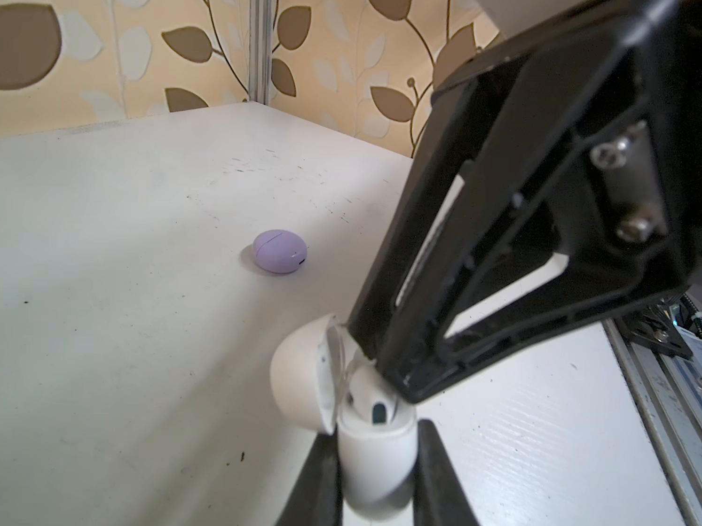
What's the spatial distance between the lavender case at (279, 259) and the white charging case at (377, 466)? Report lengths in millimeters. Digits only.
231
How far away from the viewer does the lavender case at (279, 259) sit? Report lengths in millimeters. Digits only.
288
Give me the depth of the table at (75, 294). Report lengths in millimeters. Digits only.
243
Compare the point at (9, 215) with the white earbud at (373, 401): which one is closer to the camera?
white earbud at (373, 401)
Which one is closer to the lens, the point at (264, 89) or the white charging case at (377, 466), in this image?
white charging case at (377, 466)
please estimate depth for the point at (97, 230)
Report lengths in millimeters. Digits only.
300
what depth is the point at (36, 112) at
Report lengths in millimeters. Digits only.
445
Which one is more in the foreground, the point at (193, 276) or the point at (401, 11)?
point at (193, 276)
